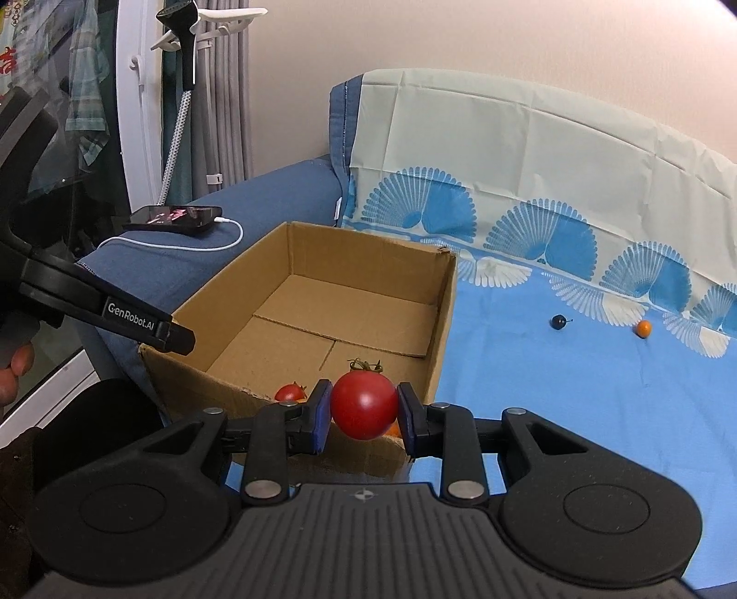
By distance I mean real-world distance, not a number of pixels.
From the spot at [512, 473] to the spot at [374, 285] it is 0.504 m.
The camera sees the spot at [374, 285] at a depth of 0.571 m.
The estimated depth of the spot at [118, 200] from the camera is 1.218 m.
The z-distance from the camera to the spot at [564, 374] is 0.467 m.
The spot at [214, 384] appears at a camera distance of 0.273 m.
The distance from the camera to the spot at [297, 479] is 0.285 m.
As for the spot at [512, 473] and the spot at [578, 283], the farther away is the spot at [578, 283].
